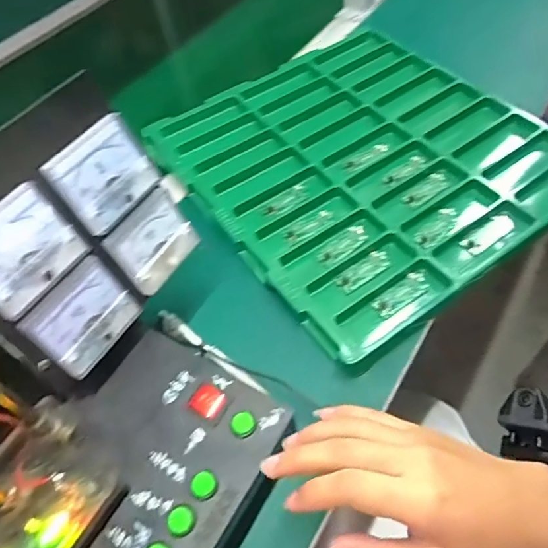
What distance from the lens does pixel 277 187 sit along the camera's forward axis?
0.53m

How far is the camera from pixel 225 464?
0.33 m

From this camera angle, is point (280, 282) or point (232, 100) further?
point (232, 100)

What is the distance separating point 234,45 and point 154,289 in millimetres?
851

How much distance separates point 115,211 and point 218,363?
15.6 centimetres

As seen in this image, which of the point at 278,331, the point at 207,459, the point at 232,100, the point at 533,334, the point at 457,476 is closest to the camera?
the point at 457,476

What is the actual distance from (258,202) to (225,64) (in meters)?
0.69

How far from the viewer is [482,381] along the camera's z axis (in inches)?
48.76

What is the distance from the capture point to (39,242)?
307mm

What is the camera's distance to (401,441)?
26.9cm

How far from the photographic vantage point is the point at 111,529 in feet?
1.00

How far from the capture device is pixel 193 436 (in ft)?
1.09

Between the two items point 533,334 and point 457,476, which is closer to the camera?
point 457,476

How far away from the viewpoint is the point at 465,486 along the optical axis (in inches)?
9.77

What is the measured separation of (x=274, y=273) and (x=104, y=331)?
0.555ft

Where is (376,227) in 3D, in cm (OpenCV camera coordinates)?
(10.4, -4.7, 48.5)

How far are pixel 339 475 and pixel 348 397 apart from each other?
146 millimetres

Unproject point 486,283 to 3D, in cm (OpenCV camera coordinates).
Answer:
(55.0, 2.4, 123.4)

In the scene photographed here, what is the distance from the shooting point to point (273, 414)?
0.34m

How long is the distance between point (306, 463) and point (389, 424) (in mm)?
55

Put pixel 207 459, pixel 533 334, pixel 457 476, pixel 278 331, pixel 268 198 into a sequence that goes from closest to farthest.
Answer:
pixel 457 476 → pixel 207 459 → pixel 278 331 → pixel 268 198 → pixel 533 334

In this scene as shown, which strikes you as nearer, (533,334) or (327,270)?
(327,270)

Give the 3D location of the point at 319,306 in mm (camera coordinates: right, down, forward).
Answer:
(40, 29, 427)
